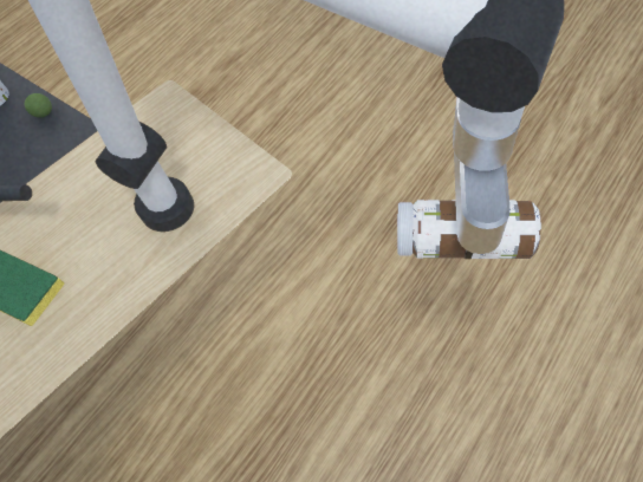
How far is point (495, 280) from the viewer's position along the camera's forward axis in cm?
152.8

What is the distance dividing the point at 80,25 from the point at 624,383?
1383 millimetres

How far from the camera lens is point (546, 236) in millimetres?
1572

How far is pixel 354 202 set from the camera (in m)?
1.686

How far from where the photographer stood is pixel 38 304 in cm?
84.6

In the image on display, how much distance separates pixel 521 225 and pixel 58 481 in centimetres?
131.4

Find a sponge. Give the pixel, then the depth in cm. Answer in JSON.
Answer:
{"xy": [13, 286], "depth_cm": 85.5}

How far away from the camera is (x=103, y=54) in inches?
23.95

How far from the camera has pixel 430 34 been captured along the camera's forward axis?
0.360 meters

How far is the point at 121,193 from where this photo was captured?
37.18 inches

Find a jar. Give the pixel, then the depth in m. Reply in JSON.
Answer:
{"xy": [439, 230], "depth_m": 0.562}

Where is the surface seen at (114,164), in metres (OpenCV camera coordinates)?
(-0.258, -0.096, 0.757)

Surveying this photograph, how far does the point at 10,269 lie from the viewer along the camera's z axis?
868 millimetres

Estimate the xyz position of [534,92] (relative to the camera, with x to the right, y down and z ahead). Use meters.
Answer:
(0.133, -0.092, 0.347)

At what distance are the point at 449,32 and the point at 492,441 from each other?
1.206m
